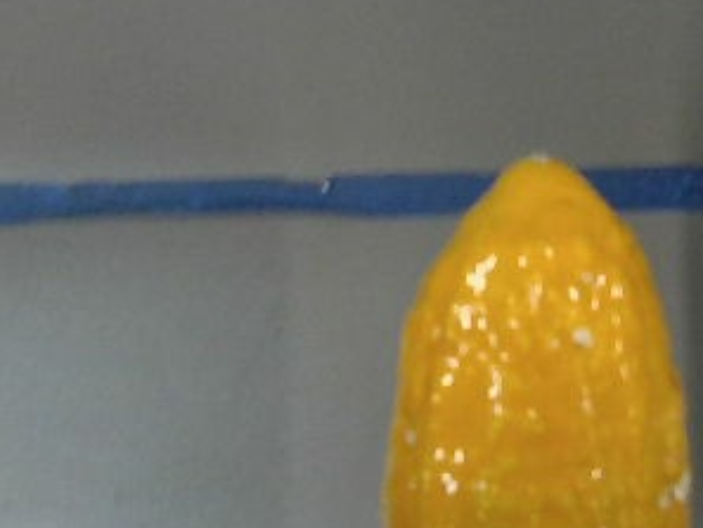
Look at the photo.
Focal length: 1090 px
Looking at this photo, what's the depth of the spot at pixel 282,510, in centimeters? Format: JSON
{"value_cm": 24.5}
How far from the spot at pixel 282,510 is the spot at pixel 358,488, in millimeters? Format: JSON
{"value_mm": 18}
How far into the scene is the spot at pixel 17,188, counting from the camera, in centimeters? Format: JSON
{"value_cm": 24.7}
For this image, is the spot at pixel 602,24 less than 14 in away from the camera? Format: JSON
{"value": true}
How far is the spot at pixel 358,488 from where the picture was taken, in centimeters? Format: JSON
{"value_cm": 24.2}
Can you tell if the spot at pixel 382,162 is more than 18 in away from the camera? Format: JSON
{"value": false}
